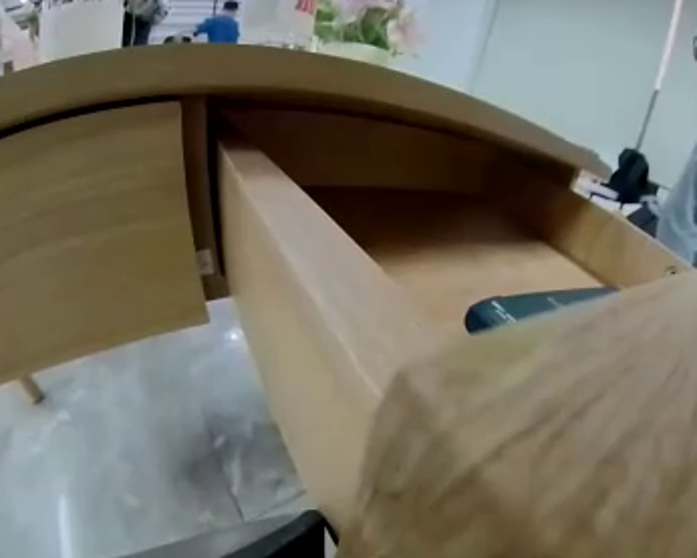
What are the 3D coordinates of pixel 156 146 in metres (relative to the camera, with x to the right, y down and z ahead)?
(-0.085, -0.062, 0.131)

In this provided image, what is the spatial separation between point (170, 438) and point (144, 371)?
177 millimetres

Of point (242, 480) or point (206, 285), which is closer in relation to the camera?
point (206, 285)

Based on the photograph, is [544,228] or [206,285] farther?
[544,228]

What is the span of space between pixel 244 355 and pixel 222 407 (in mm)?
126

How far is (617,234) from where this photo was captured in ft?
0.809

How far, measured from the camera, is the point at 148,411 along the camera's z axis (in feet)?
1.495

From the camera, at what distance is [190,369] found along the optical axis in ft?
1.782

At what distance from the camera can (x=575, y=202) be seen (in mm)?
284

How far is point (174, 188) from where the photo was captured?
14.2 cm

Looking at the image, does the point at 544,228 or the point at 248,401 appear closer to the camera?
the point at 544,228

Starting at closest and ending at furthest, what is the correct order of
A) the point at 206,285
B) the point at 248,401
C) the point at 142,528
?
1. the point at 206,285
2. the point at 142,528
3. the point at 248,401

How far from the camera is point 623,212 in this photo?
170.8cm

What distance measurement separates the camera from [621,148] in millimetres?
1854

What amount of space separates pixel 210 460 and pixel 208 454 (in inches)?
0.47

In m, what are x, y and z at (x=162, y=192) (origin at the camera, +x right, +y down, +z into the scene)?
(-0.087, -0.043, 0.140)

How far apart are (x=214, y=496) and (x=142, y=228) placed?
0.378 m

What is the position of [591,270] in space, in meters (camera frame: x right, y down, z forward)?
(0.257, -0.023, 0.271)

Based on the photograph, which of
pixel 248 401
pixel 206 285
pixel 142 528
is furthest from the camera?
pixel 248 401

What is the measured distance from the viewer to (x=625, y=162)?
168.1 cm

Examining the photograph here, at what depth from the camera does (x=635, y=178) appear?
1639mm

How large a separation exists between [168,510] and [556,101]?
10.951 ft
